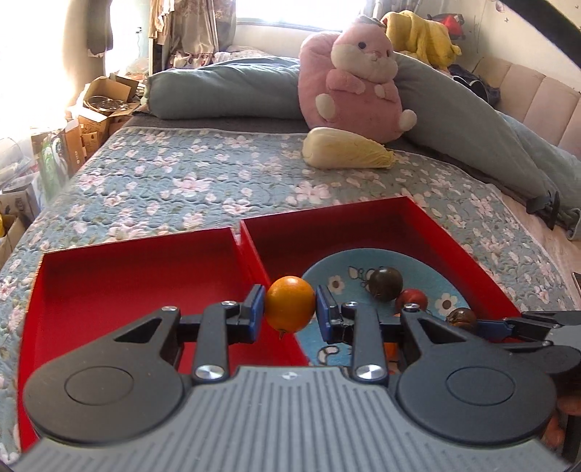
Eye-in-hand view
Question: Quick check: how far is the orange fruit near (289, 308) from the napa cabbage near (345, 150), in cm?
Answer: 43.2 centimetres

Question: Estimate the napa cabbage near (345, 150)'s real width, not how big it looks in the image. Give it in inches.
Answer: 2.9 inches

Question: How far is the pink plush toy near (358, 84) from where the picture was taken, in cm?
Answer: 58.3 centimetres

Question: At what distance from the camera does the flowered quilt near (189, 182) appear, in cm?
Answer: 42.2 centimetres

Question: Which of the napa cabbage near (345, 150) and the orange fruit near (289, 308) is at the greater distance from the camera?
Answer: the napa cabbage

